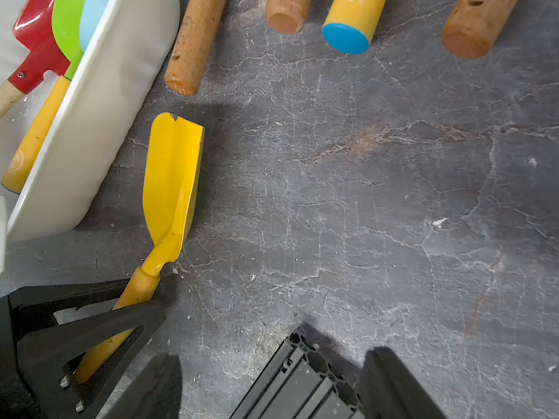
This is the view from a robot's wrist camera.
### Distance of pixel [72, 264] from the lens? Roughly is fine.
30 cm

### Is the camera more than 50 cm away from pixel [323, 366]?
no

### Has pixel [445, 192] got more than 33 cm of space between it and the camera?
no

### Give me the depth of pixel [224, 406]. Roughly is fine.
24 cm

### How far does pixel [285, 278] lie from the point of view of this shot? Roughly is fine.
22 cm

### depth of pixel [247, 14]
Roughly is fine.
23 cm

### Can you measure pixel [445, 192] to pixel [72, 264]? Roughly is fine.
30 cm

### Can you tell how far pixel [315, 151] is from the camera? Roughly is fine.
21 cm

